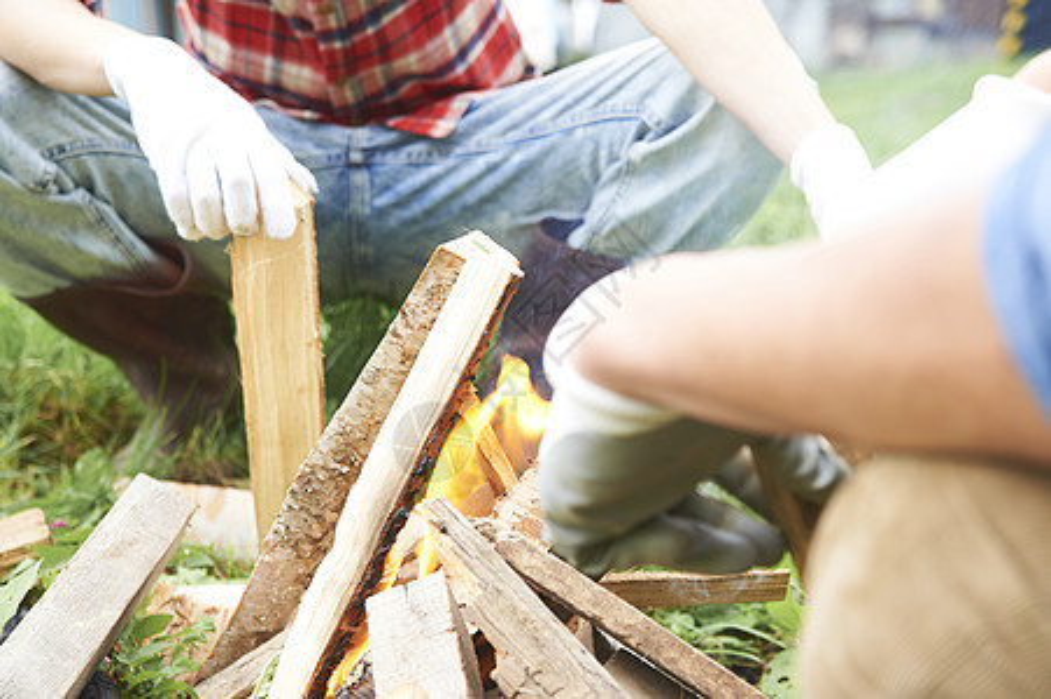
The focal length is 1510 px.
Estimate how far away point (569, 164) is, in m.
1.418
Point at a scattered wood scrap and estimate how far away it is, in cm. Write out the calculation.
Location: (695, 588)
Endpoints: (602, 585), (786, 585)
Apparent size = 786 − 602 = 184 px
Physical size ≈ 14.2 cm
Distance from the camera = focal length × physical size / apparent size = 1510 × 14.2 / 184 = 116.5 cm
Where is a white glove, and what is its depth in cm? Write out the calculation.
Location: (206, 145)
Endpoints: (120, 43), (283, 238)
Apparent size = √((283 − 120)² + (238 − 43)²) = 254 px
Physical size ≈ 19.2 cm
Distance from the camera = focal length × physical size / apparent size = 1510 × 19.2 / 254 = 114.1 cm
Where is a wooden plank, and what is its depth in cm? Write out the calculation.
Location: (332, 471)
Endpoints: (206, 676), (448, 248)
Apparent size = √((448 − 206)² + (676 − 248)²) = 492 px
Physical size ≈ 35.5 cm
Distance from the camera = focal length × physical size / apparent size = 1510 × 35.5 / 492 = 109.0 cm
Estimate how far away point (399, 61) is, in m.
1.464
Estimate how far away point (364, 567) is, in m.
1.029
